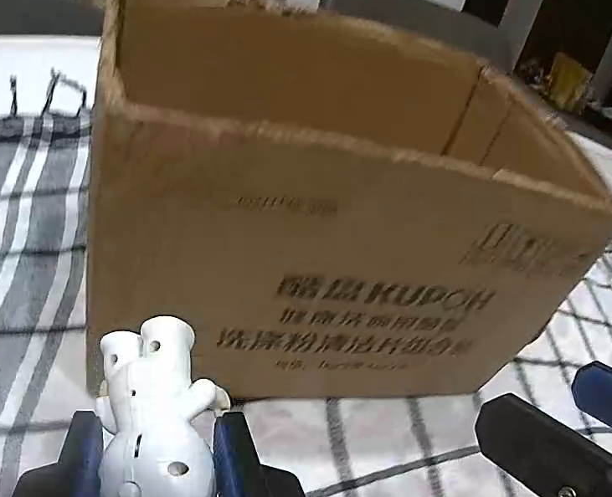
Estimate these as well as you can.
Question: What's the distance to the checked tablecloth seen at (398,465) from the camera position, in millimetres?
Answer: 248 millimetres

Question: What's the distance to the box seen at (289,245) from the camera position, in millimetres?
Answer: 170 millimetres

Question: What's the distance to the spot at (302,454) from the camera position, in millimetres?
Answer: 235 millimetres

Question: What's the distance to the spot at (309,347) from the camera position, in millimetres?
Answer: 218 millimetres

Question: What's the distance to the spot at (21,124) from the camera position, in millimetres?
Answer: 351 millimetres

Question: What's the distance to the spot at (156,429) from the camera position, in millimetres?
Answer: 99 millimetres

